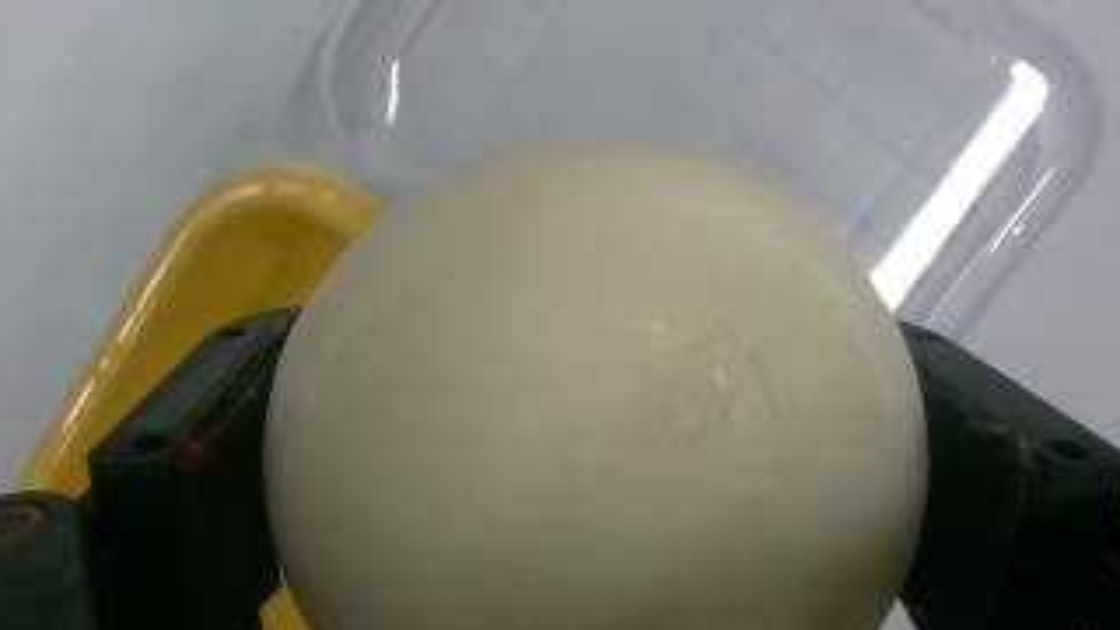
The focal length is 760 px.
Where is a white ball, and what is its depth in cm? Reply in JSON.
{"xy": [596, 432], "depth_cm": 6.8}
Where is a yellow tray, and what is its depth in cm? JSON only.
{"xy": [257, 239], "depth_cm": 14.0}
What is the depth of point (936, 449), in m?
0.078
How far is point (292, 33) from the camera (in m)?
0.165
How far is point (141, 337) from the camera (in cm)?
13.5
